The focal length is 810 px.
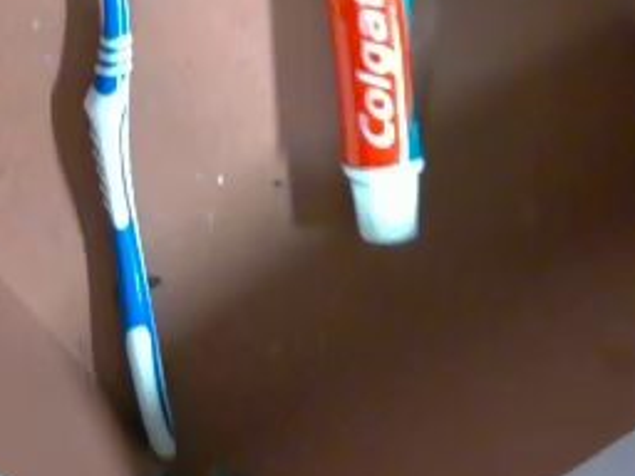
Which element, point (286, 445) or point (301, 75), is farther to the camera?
point (286, 445)

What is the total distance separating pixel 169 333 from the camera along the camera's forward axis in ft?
0.795

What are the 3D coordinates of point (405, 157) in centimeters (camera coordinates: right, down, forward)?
(2.2, -2.1, 21.9)

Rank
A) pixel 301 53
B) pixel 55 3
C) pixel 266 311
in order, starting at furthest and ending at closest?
pixel 266 311
pixel 301 53
pixel 55 3

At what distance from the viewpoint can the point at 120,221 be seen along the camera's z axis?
215 millimetres

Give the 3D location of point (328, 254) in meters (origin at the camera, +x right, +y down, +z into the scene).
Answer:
(0.002, 0.005, 0.248)

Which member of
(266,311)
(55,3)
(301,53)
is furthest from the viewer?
(266,311)

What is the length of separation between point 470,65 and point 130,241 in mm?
109

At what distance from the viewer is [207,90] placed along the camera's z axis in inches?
8.64

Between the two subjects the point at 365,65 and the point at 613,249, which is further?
the point at 613,249

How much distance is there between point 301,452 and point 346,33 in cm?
12.5

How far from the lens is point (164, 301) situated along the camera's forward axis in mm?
238

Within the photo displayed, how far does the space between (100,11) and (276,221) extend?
0.258 feet

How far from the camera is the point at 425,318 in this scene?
26.5 centimetres

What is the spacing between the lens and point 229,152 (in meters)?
0.228

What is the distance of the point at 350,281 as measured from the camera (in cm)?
25.3

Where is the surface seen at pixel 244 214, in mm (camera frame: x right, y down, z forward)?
(-22, -7, 236)

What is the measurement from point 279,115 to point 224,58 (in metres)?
0.023

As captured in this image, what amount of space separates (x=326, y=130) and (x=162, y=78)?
0.049m

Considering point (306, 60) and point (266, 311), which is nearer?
point (306, 60)

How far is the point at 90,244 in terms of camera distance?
226 mm

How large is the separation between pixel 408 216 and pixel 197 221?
6.0 cm

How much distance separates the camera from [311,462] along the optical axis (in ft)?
0.798
